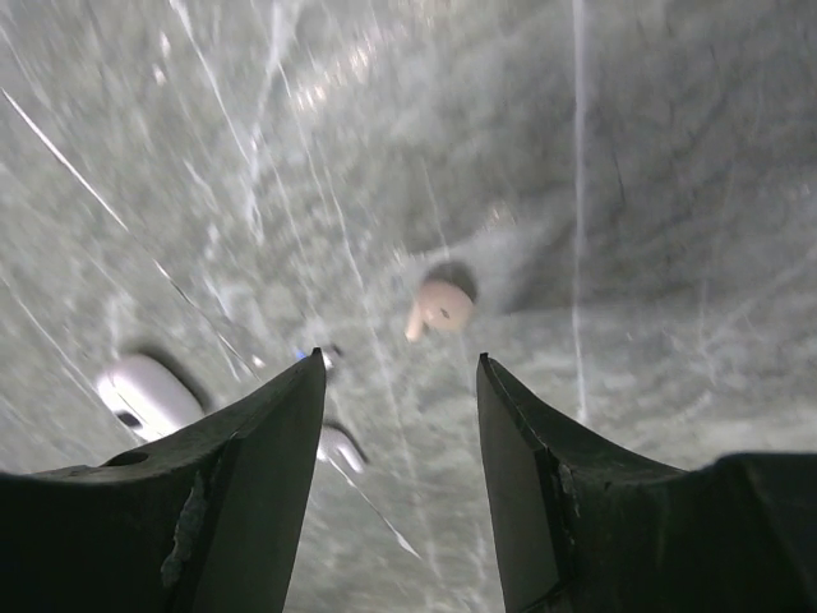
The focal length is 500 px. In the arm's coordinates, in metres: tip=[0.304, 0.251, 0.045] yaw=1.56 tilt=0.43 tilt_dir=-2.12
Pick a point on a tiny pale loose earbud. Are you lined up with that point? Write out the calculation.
Tiny pale loose earbud: pixel (437, 310)
Going straight down, the gripper lands at: (435, 307)
Offset right in the image ≈ 0.001 m
Offset up in the image ≈ -0.001 m
Image right, in the arm's axes = (cos(yaw), sin(yaw)) = (cos(1.56), sin(1.56)) = (0.011, 1.000)
Image up, in the arm's axes = (-sin(yaw), cos(yaw)) = (-1.000, 0.011)
Move = offset right × image right + offset up × image up = 0.001 × (0.011, 1.000) + (-0.001) × (-1.000, 0.011) = (0.001, 0.001) m
New position = tip + move = (0.304, 0.251) + (0.001, 0.001) = (0.305, 0.252) m
Length of the move = √(0.001² + 0.001²) = 0.001 m
Lined up (within 0.02 m)? 0.001 < 0.02, so yes
